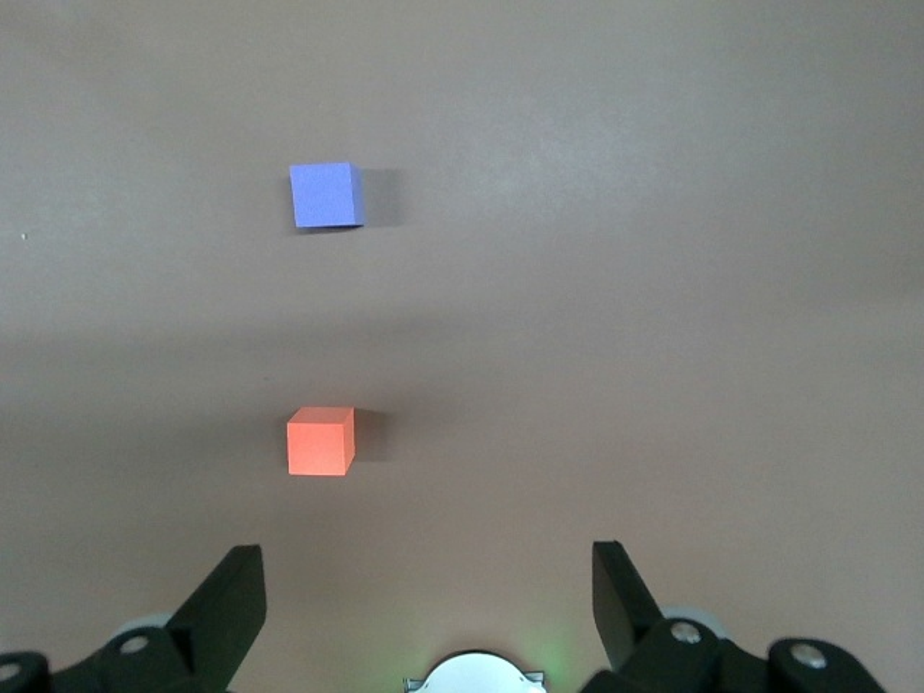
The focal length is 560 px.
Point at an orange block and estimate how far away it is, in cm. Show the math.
Location: (322, 448)
Edges: (321, 407), (321, 474)
Size in the image = 474 − 407 = 67 px
Real size ≈ 7.7 cm
Distance = focal length × real size ÷ size in the image = 560 × 7.7 ÷ 67 = 64.4 cm
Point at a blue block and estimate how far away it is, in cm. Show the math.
Location: (325, 188)
Edges: (293, 197), (361, 193)
Size in the image = √((361 − 293)² + (197 − 193)²) = 68 px
Real size ≈ 6.6 cm
Distance = focal length × real size ÷ size in the image = 560 × 6.6 ÷ 68 = 54.4 cm
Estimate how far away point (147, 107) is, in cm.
58.4
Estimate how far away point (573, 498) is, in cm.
68.8
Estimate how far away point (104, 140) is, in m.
0.592
